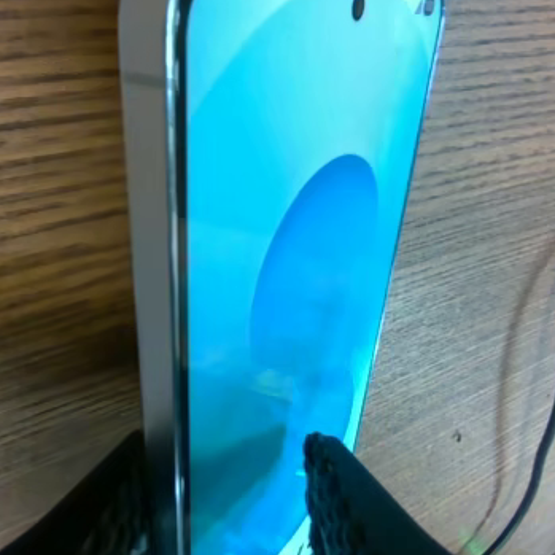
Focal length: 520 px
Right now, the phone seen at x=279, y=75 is 6.6cm from the gripper tips.
